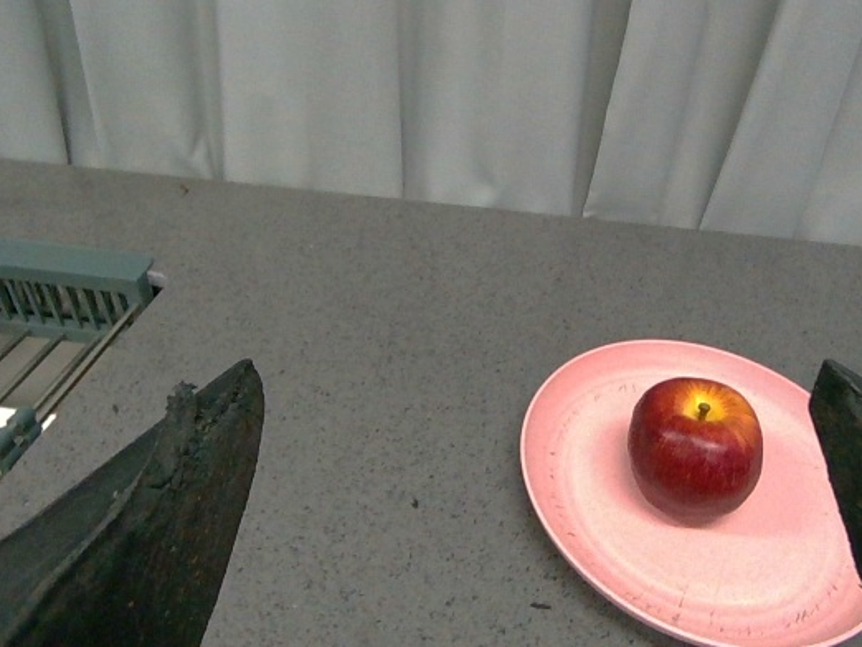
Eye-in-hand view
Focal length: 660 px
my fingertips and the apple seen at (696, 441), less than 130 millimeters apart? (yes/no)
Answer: No.
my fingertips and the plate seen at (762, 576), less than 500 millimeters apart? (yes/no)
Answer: Yes.
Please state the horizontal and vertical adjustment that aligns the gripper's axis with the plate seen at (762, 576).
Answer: Right by 158 millimeters and down by 278 millimeters.
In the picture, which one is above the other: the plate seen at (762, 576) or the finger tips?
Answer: The finger tips.
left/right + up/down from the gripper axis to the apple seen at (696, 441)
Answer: Right by 117 millimeters and down by 204 millimeters.
